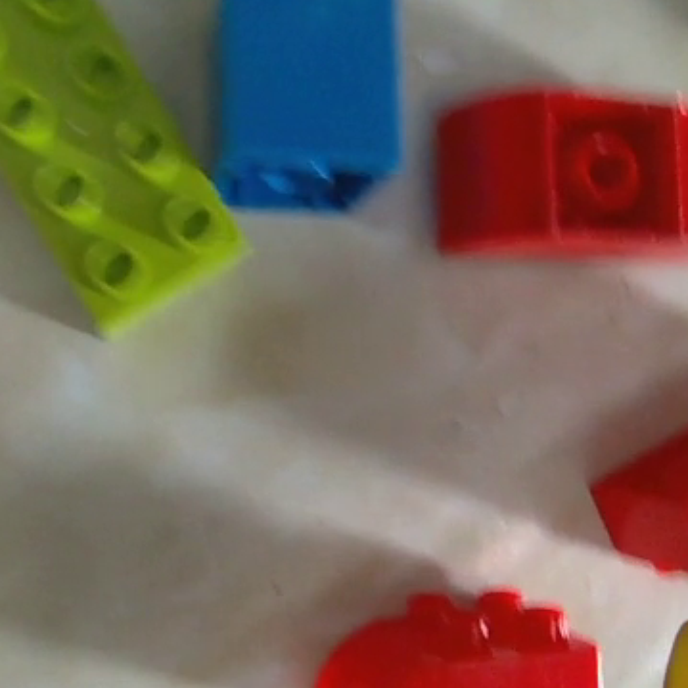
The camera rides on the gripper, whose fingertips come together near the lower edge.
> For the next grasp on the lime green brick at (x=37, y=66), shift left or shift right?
left
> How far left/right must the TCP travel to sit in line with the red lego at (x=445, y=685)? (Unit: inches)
right by 1.1 inches
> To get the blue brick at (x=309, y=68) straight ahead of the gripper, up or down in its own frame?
up
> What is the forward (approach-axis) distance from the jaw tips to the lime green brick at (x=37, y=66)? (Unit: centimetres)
7.4 centimetres
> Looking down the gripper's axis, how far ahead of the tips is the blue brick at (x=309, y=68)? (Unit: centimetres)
7.4 centimetres
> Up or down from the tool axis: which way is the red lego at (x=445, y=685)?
down
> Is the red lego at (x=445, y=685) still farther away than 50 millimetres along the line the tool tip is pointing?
no
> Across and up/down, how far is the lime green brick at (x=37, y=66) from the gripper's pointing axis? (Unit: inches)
left by 1.8 inches / up by 2.5 inches
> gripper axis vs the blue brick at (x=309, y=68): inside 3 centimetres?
no
